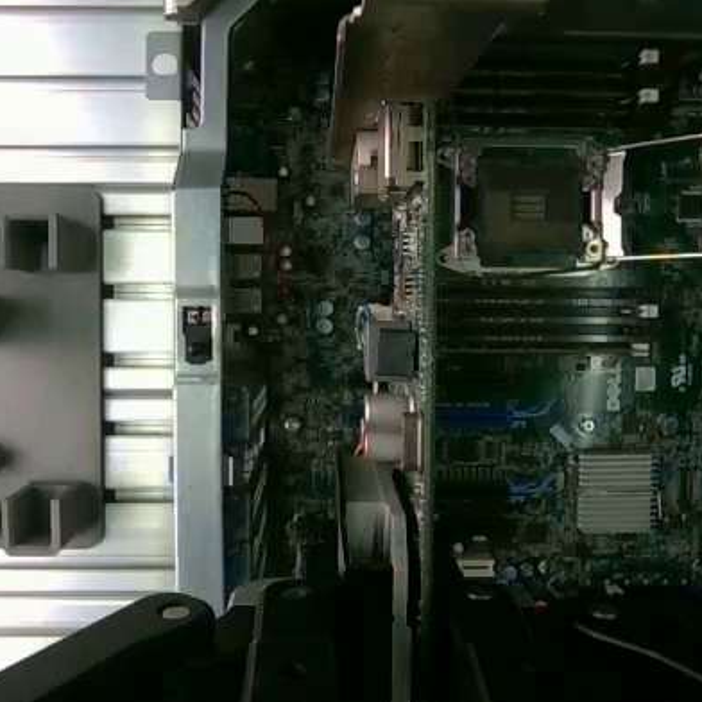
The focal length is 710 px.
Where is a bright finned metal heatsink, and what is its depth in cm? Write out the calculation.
Pixel: (615, 480)
Edges: (615, 453), (615, 532)
Apparent span = 532 - 453 = 79 px
Actual span ≈ 4.4 cm
Distance = focal length × actual span / apparent span = 710 × 4.4 / 79 = 39.5 cm
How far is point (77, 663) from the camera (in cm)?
8.7
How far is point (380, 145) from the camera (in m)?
0.139
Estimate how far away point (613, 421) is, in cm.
39.4
